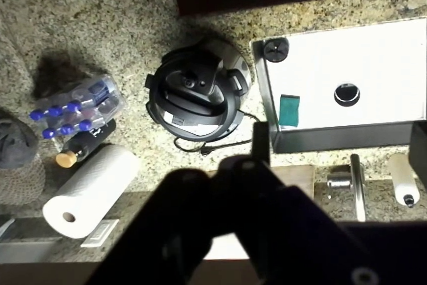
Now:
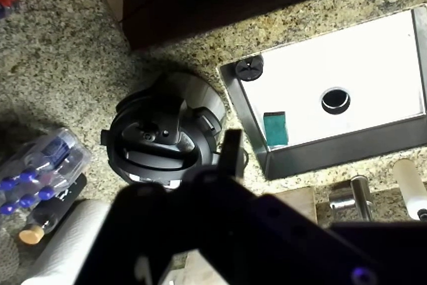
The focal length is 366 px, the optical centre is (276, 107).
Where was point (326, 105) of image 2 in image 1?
[337, 98]
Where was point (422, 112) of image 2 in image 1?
[423, 117]
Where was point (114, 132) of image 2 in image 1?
[159, 76]
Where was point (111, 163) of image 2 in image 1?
[151, 102]
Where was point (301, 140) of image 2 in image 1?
[310, 126]
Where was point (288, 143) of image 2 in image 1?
[298, 125]
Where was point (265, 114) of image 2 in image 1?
[282, 95]
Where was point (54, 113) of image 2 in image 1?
[101, 60]
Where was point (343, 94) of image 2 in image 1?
[354, 90]
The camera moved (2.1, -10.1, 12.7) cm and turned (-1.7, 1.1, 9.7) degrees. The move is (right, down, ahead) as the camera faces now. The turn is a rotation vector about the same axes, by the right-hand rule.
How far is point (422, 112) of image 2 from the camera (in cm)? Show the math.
In image 1: (423, 117)
Lens distortion: small
Without the rotation = (423, 117) rotated by (1.7, -1.1, -9.7) degrees = (414, 82)
Disparity in y = 82 − 112 = -30 px
Pixels from centre = 82 − 107 = -25 px
Depth = (focal length × move down − pixels from centre × move ahead) ÷ disparity = (366 × (-10.1) − (-25) × 12.7) ÷ (-30) = (-3696.6 − (-317.5)) ÷ (-30) = -3379.1 ÷ (-30) = 112.6 cm
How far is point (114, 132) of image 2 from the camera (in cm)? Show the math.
In image 1: (159, 76)
Lens distortion: small
Without the rotation = (159, 76) rotated by (1.7, -1.1, -9.7) degrees = (146, 86)
Disparity in y = 86 − 132 = -46 px
Pixels from centre = 86 − 107 = -21 px
Depth = (focal length × move down − pixels from centre × move ahead) ÷ disparity = (366 × (-10.1) − (-21) × 12.7) ÷ (-46) = (-3696.6 − (-266.7)) ÷ (-46) = -3429.9 ÷ (-46) = 74.6 cm
